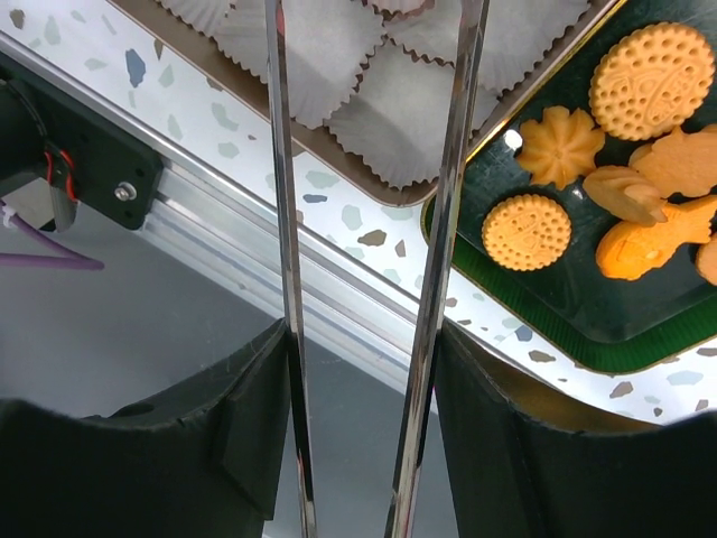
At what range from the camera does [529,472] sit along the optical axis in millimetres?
63

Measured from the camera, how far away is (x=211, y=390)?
0.085 meters

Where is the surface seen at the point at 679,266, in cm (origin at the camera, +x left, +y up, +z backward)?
(-18.1, 0.6, -25.2)

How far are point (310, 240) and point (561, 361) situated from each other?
0.660 ft

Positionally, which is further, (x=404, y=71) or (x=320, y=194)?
(x=320, y=194)

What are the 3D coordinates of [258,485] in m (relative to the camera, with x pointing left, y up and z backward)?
(0.024, -0.046, -0.096)

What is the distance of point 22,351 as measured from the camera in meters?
0.474

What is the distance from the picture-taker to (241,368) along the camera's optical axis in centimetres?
9.8

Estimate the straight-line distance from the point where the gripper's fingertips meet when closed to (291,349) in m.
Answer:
0.028

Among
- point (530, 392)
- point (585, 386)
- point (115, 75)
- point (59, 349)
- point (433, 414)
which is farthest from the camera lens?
point (59, 349)

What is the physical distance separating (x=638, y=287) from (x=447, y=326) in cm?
19.4

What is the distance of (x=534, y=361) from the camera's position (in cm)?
32.6

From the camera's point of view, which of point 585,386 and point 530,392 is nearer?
point 530,392

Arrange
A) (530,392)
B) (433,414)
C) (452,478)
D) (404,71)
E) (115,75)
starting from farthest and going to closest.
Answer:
1. (433,414)
2. (115,75)
3. (404,71)
4. (452,478)
5. (530,392)

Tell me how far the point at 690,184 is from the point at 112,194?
0.348m

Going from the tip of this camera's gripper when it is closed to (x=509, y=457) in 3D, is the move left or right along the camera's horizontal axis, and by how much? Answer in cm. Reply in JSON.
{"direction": "right", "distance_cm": 2.4}

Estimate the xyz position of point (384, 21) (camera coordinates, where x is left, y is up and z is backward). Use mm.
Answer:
(-8, 113, -195)

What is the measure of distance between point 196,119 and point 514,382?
254 mm

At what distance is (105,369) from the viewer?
1.495 ft

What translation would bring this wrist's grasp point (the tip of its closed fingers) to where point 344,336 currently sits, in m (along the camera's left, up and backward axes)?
(0.017, -0.030, -0.201)

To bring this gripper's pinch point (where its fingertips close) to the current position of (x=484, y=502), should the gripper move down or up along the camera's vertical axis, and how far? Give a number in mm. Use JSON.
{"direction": "down", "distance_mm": 27}

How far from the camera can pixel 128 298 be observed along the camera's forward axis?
38.0 centimetres

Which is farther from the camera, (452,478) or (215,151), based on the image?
(215,151)

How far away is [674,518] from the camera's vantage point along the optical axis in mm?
39

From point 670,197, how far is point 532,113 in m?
0.086

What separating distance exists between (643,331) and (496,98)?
0.187m

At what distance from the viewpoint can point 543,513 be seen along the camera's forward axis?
6.4cm
